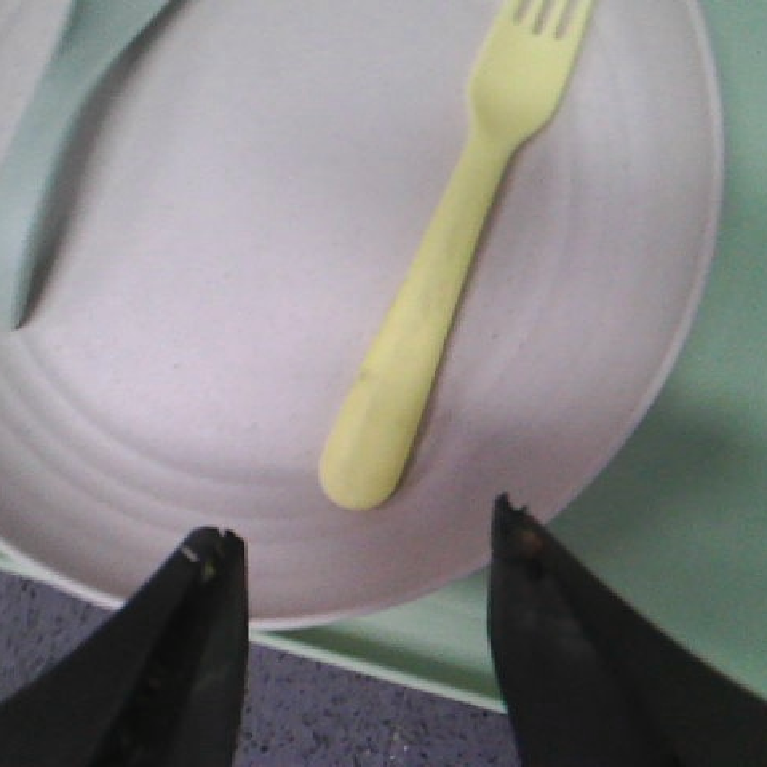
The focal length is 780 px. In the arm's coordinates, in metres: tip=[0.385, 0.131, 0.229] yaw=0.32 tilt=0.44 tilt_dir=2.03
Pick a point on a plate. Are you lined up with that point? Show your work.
Plate: at (274, 151)
Where the gripper would land: (388, 510)
Offset right in the image ≈ -0.029 m
Offset up in the image ≈ 0.102 m
Image right, in the arm's axes = (cos(yaw), sin(yaw)) = (cos(0.32), sin(0.32)) = (0.949, 0.315)
Image up, in the arm's axes = (-sin(yaw), cos(yaw)) = (-0.315, 0.949)
Move = offset right × image right + offset up × image up = -0.029 × (0.949, 0.315) + 0.102 × (-0.315, 0.949) = (-0.060, 0.088) m
New position = tip + move = (0.385, 0.131) + (-0.060, 0.088) = (0.325, 0.219) m
Length of the move = √((-0.060)² + 0.088²) = 0.107 m
Lined up (within 0.02 m)? 0.107 ≥ 0.02, so no
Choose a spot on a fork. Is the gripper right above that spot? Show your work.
Fork: at (529, 51)
Where the gripper would land: (388, 510)
Offset right in the image ≈ 0.043 m
Offset up in the image ≈ 0.126 m
Image right, in the arm's axes = (cos(yaw), sin(yaw)) = (cos(0.32), sin(0.32)) = (0.949, 0.315)
Image up, in the arm's axes = (-sin(yaw), cos(yaw)) = (-0.315, 0.949)
Move = offset right × image right + offset up × image up = 0.043 × (0.949, 0.315) + 0.126 × (-0.315, 0.949) = (0.001, 0.133) m
New position = tip + move = (0.385, 0.131) + (0.001, 0.133) = (0.386, 0.264) m
Length of the move = √(0.001² + 0.133²) = 0.133 m
Lined up (within 0.02 m)? 0.133 ≥ 0.02, so no
